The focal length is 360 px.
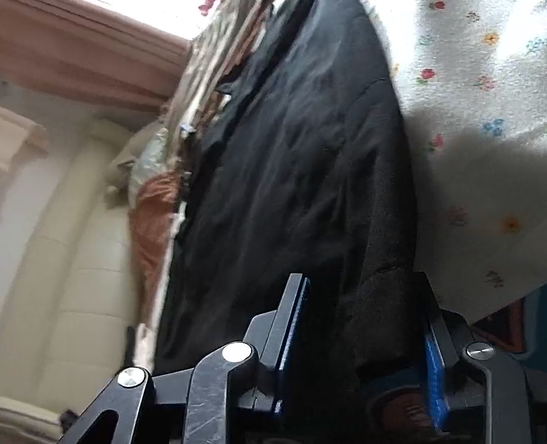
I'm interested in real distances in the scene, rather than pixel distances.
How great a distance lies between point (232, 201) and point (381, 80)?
208mm

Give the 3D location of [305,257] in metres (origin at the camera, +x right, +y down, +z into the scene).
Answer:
(0.013, 0.015, 0.152)

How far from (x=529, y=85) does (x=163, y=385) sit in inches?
5.03

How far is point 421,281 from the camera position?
97mm

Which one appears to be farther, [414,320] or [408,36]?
[408,36]

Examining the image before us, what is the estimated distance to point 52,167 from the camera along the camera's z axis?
1.810 m

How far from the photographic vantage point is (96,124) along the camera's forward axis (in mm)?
1990

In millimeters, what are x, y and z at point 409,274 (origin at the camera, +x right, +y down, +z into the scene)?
(37, 15, 93)

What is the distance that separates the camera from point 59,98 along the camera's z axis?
6.142 feet

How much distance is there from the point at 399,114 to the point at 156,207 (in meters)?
1.315

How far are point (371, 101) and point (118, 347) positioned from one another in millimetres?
1476

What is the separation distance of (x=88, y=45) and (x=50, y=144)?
25.00 inches

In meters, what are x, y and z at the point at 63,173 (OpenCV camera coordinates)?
(-1.230, -0.240, 1.809)

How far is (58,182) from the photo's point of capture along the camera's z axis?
5.646ft

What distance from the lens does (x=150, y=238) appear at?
132.4 centimetres

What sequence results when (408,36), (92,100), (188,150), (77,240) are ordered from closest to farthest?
(408,36) < (188,150) < (77,240) < (92,100)

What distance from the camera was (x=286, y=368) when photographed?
82 millimetres

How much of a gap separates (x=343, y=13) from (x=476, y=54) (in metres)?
0.128

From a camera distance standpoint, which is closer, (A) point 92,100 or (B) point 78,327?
(B) point 78,327

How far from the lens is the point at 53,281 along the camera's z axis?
4.505ft

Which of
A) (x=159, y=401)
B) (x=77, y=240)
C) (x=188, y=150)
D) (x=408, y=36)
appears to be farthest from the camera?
(x=77, y=240)

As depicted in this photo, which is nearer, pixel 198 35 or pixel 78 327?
pixel 78 327

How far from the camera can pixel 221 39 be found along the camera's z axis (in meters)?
1.423
